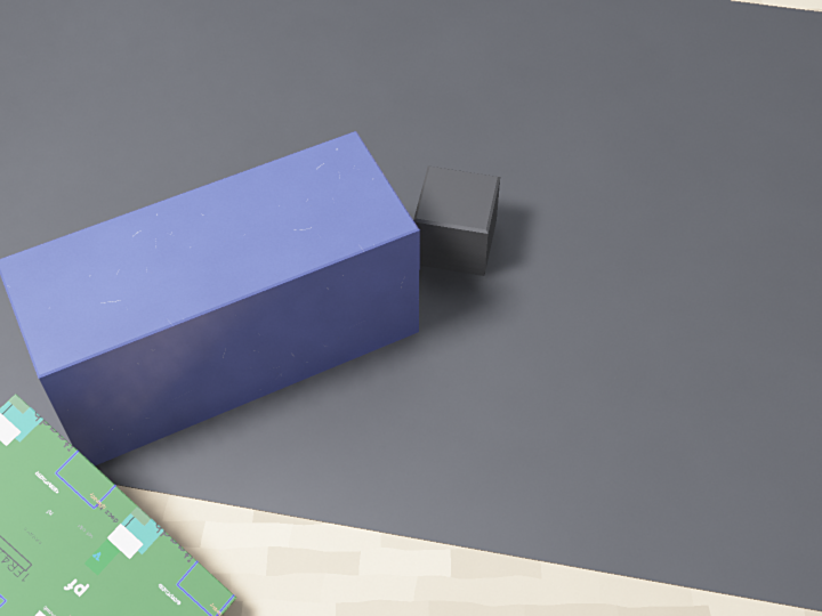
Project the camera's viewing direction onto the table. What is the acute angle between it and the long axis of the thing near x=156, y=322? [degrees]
64

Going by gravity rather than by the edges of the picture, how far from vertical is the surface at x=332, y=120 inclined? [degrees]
90

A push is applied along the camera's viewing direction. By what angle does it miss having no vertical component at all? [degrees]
55

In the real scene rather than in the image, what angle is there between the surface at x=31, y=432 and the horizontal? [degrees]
29

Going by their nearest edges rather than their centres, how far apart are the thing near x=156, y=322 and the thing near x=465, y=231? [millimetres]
16

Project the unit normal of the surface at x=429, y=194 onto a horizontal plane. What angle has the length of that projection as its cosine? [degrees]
89

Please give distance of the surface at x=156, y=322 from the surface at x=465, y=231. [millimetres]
162

